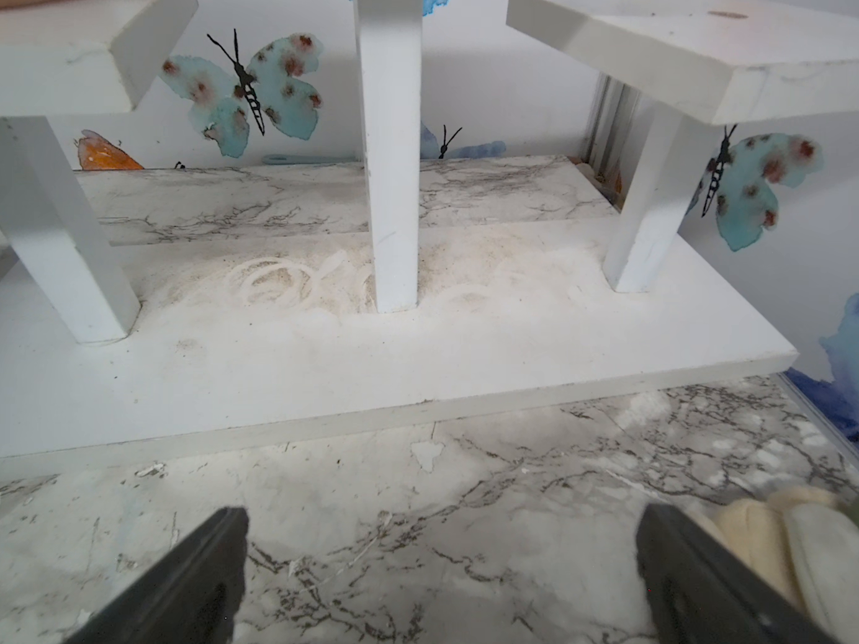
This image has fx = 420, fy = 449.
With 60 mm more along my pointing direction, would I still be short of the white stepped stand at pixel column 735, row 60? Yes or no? Yes.
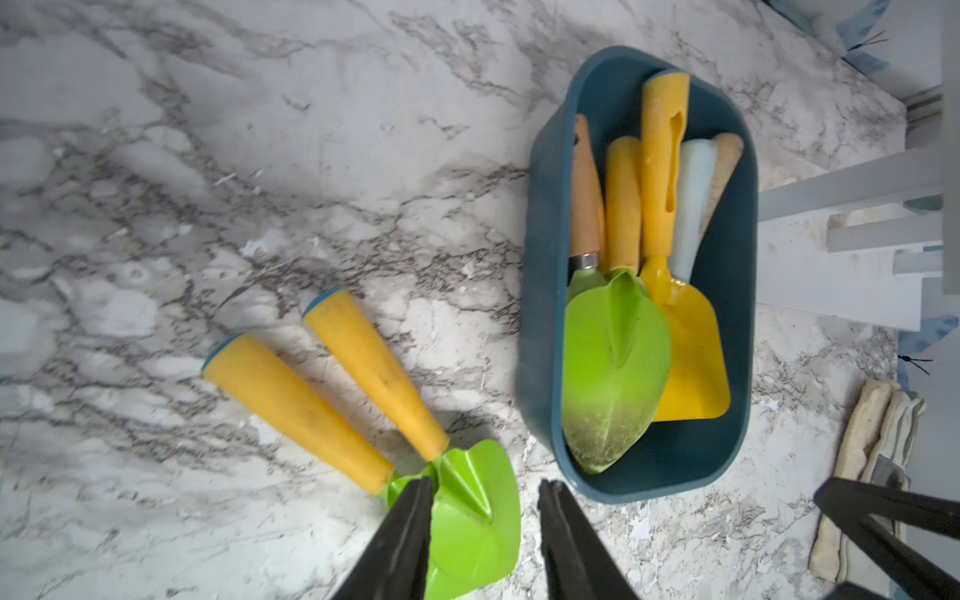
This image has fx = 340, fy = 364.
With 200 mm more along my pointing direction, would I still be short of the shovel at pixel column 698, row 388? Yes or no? No.
